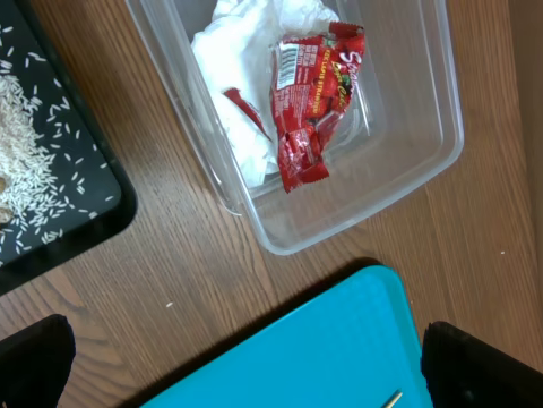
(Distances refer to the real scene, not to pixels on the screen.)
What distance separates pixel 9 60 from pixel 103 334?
0.755ft

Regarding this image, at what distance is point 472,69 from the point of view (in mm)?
426

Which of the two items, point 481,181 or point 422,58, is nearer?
point 422,58

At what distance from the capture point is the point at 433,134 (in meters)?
0.309

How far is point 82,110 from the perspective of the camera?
0.269 meters

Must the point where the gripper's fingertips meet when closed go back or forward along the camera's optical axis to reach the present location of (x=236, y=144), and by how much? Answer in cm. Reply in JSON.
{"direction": "forward", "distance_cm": 21.2}

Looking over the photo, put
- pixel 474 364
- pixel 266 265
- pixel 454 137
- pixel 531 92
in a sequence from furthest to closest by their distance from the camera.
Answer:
pixel 531 92 > pixel 266 265 > pixel 454 137 > pixel 474 364

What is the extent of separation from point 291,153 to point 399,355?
32.8 centimetres

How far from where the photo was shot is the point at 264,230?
0.816 feet

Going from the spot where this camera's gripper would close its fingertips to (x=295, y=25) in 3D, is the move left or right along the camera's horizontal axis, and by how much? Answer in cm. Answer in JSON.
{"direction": "right", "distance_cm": 2.3}

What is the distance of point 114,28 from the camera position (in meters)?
0.269

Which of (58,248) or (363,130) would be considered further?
(363,130)

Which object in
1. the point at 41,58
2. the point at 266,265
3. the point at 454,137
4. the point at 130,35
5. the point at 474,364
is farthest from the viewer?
the point at 266,265

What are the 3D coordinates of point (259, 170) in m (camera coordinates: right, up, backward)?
(-0.011, 0.029, -0.320)

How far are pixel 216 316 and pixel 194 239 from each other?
0.084m

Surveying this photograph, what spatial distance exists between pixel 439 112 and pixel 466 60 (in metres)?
0.170

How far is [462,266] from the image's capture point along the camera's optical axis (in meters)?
0.493

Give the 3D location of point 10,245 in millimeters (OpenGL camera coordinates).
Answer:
(-201, -32, -269)

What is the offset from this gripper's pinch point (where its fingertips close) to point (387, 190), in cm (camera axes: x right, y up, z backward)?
(9.6, 4.4, -19.5)

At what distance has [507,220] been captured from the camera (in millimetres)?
509

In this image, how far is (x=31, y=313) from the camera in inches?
11.29

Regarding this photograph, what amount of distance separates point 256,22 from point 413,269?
0.339 meters

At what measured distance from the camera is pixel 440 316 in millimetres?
497

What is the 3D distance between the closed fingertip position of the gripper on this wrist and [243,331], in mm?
297

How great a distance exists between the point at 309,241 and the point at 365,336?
239 mm

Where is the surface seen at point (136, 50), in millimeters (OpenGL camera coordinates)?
(-105, 119, -278)

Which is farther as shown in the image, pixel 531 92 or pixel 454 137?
pixel 531 92
